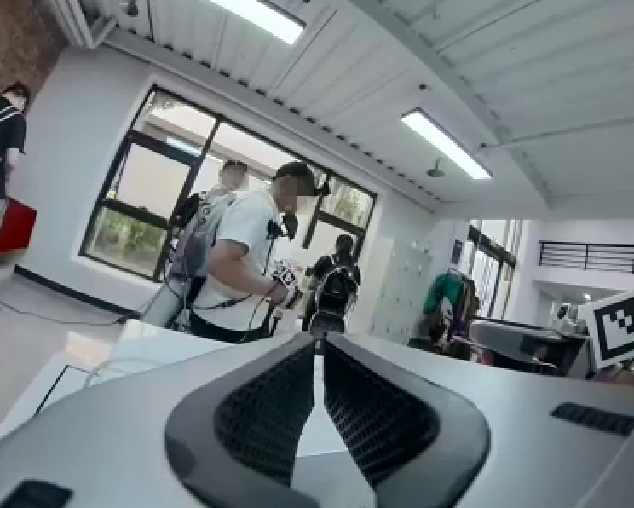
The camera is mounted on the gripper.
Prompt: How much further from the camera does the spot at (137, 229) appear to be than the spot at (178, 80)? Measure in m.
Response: 0.38 m

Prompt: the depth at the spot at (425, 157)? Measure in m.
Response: 3.00 m

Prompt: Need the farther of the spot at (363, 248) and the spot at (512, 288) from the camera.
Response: the spot at (512, 288)

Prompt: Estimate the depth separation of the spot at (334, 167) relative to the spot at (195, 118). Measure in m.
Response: 0.79 m

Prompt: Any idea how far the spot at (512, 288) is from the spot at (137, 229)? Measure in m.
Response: 6.67 m

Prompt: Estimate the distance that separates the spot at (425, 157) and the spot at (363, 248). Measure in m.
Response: 1.66 m

